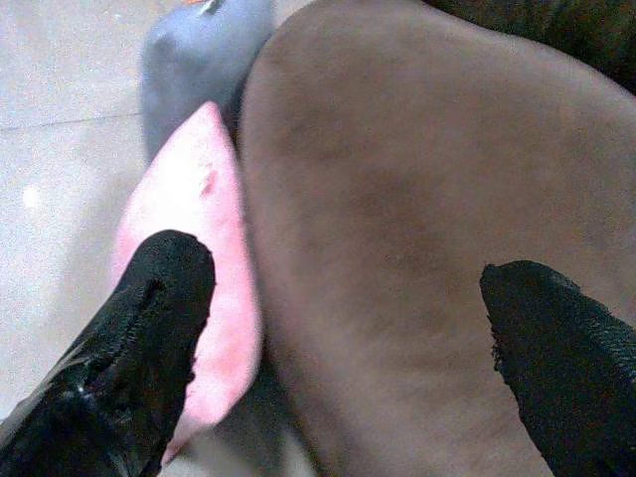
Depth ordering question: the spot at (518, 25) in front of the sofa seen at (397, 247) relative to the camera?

no

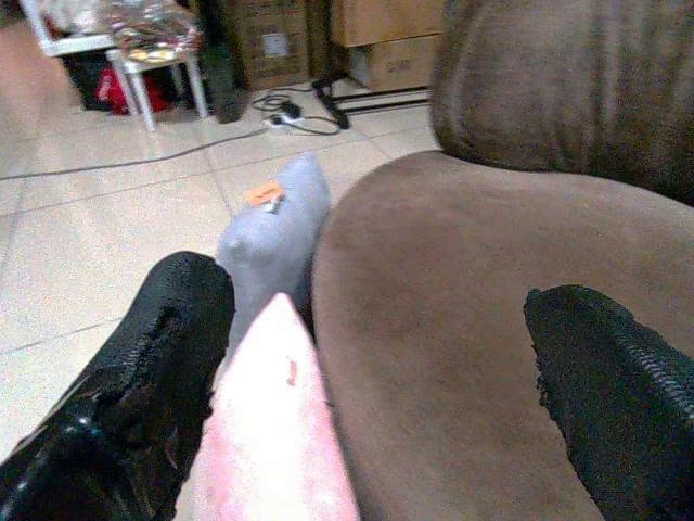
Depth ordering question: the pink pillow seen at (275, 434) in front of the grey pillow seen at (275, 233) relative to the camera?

yes

